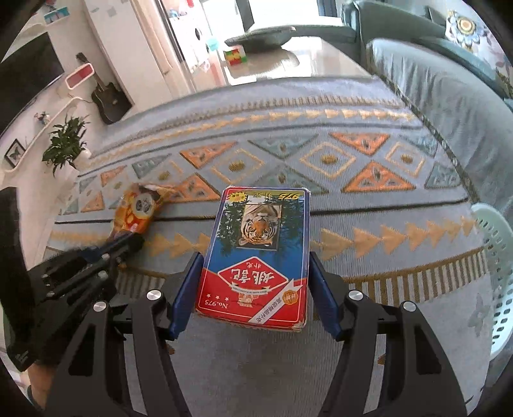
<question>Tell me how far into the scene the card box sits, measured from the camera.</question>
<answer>0.106 m</answer>
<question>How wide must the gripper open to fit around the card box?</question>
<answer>0.057 m</answer>
